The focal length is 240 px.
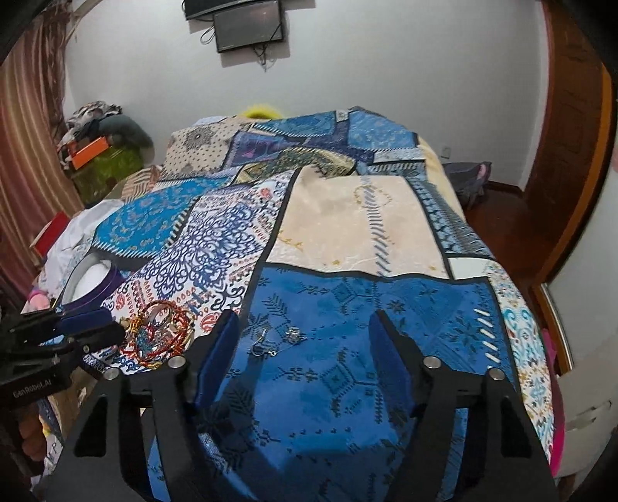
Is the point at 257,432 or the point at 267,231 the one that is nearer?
the point at 257,432

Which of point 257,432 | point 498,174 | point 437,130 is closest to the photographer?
point 257,432

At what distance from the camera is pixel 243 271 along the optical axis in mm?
188

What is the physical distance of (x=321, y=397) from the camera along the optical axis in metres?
0.11

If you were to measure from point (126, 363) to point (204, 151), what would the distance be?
60.6 centimetres

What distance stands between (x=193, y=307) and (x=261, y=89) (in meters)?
1.46

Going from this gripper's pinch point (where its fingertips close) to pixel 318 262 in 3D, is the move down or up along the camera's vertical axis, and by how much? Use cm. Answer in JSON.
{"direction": "up", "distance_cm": 3.1}

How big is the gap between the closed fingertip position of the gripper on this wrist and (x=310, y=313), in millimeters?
31

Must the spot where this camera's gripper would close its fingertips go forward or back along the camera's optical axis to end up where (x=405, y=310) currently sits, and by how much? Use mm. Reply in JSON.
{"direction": "forward", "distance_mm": 28}

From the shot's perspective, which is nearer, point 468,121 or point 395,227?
point 395,227

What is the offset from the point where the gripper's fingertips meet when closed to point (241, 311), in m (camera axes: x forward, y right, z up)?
(0.034, -0.043, -0.003)

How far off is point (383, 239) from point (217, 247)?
0.16 metres

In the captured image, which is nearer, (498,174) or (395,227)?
(395,227)

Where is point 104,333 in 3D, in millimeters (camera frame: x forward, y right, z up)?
(126, -146, -58)

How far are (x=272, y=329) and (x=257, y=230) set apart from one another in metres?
0.12

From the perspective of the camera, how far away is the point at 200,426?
0.282ft

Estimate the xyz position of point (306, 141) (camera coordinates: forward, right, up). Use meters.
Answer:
(0.642, 0.015, 0.333)

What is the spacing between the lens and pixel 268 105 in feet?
4.13

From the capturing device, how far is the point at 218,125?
635mm

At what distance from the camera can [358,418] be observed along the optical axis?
0.333 ft

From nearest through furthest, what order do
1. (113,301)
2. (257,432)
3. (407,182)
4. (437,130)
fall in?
1. (257,432)
2. (113,301)
3. (407,182)
4. (437,130)

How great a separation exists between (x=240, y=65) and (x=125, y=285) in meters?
1.47

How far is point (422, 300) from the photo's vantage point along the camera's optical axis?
16.4 cm

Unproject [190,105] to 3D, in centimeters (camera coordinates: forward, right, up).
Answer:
(123.7, -73.4, 99.6)

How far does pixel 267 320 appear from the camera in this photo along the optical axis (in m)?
0.16

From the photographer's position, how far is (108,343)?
0.420ft

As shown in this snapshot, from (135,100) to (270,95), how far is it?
1039mm
